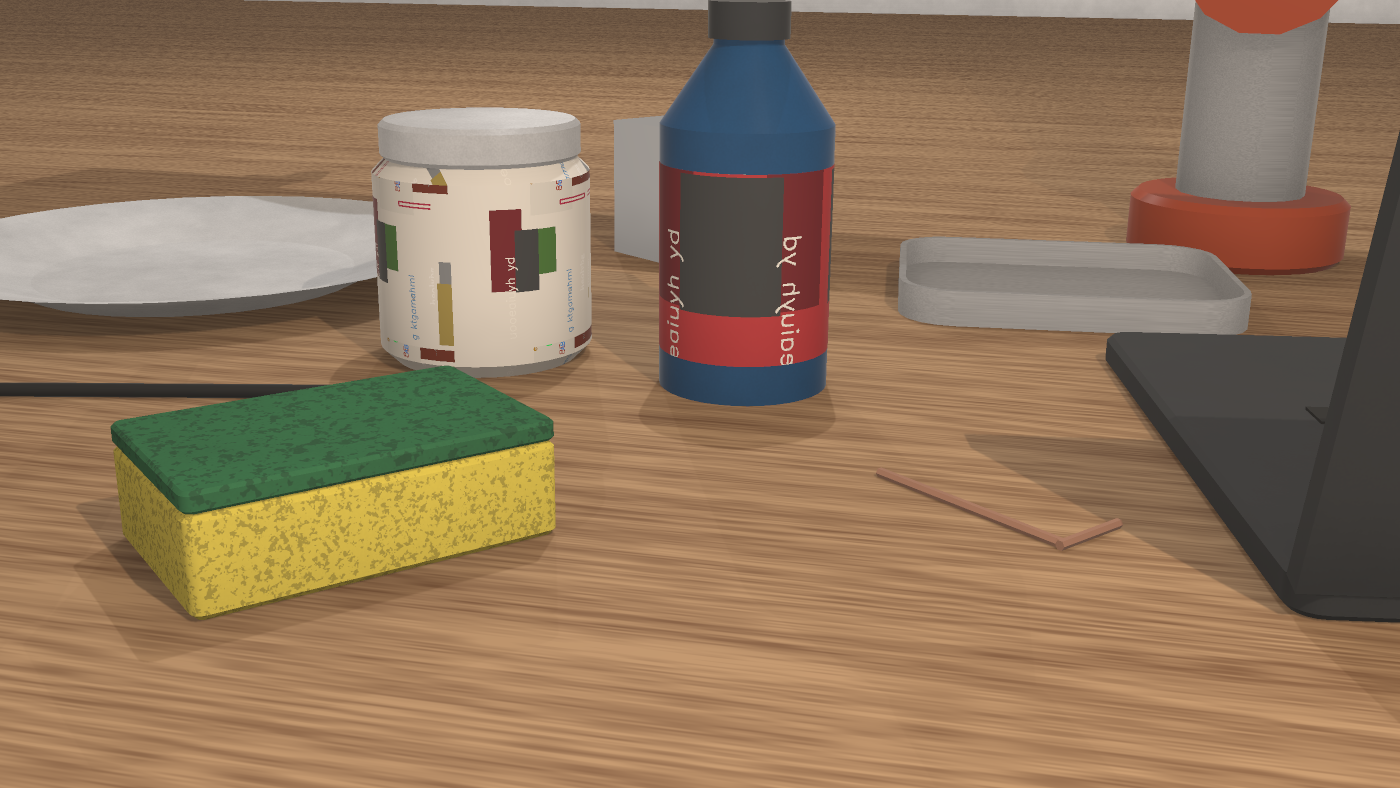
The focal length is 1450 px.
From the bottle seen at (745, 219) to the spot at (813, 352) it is 60 millimetres.
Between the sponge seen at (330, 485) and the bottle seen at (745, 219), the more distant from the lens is the bottle.
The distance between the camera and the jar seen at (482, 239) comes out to 540 millimetres.
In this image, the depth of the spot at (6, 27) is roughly 2684 millimetres.
